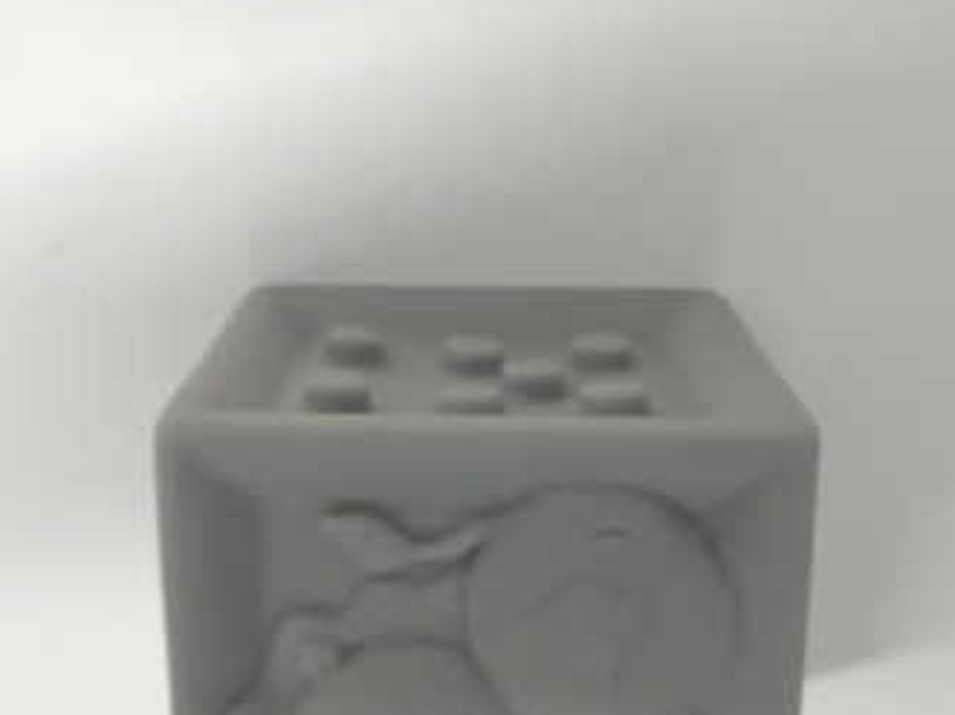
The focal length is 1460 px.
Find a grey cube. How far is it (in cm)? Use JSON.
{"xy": [487, 534], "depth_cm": 12.3}
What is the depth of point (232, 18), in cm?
16.0
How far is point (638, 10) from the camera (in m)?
0.160
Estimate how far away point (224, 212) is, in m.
0.167
